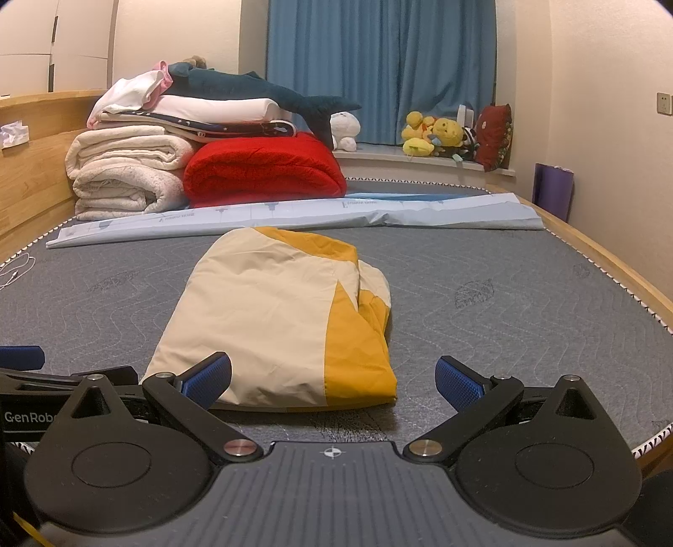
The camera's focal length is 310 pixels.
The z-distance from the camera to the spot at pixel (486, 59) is 174.9 cm.
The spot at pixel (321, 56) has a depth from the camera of 177.3 cm.
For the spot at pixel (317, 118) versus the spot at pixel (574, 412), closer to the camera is the spot at pixel (574, 412).
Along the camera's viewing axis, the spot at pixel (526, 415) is 7.4 cm out.
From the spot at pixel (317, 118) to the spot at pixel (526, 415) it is 126.8 cm.
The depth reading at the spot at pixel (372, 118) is 199.9 cm.
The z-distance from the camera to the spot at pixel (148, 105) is 96.7 cm.
